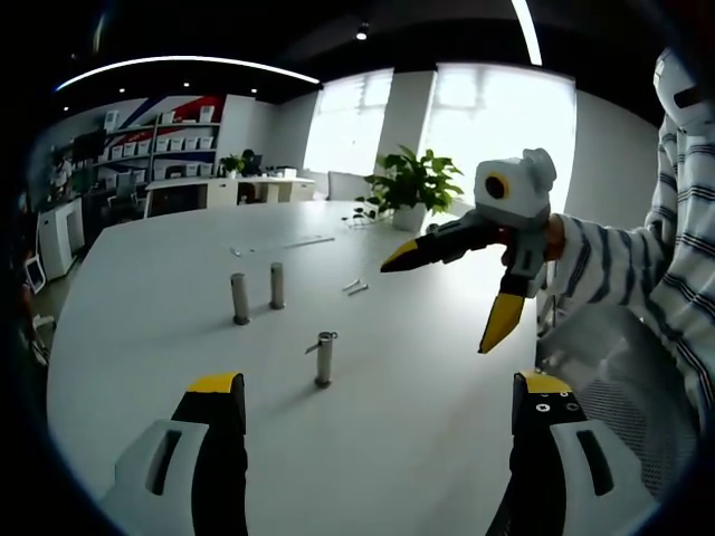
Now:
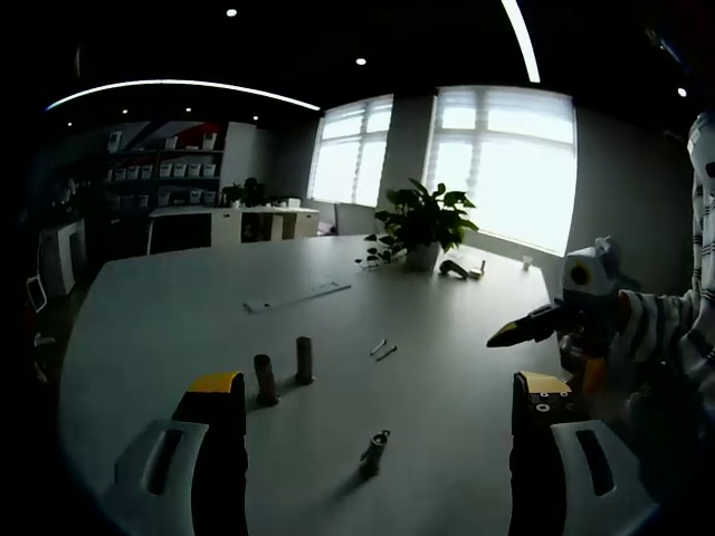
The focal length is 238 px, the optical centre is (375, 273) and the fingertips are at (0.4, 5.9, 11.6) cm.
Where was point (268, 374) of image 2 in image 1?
[241, 292]
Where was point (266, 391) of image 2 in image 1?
[240, 310]
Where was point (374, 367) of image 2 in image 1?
[345, 300]
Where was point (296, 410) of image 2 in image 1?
[265, 329]
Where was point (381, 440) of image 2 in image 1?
[328, 337]
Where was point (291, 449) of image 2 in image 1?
[253, 360]
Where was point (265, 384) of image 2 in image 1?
[239, 302]
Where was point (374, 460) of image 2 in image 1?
[325, 367]
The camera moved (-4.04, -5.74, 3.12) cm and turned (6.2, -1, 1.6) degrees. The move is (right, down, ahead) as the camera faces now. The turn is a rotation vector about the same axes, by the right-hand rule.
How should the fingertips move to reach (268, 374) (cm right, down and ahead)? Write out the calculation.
In image 1: (241, 292)
Lens distortion: too large to triangulate
Depth ≈ 22.3 cm
Right of the camera ≈ -11.7 cm
Down from the camera ≈ 11.0 cm
From the fingertips = (right, down, depth) - fingertips = (-11.7, 11.0, 22.3) - (0.4, 5.9, 11.6) = (-12.1, 5.1, 10.7) cm
Between the fingers? no
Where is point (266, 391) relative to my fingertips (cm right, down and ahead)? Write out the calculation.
In image 1: (240, 310)
Lens distortion: too large to triangulate
Depth ≈ 22.7 cm
Right of the camera ≈ -12.5 cm
Down from the camera ≈ 13.5 cm
From the fingertips = (right, down, depth) - fingertips = (-12.5, 13.5, 22.7) - (0.4, 5.9, 11.6) = (-12.9, 7.6, 11.1) cm
Between the fingers? no
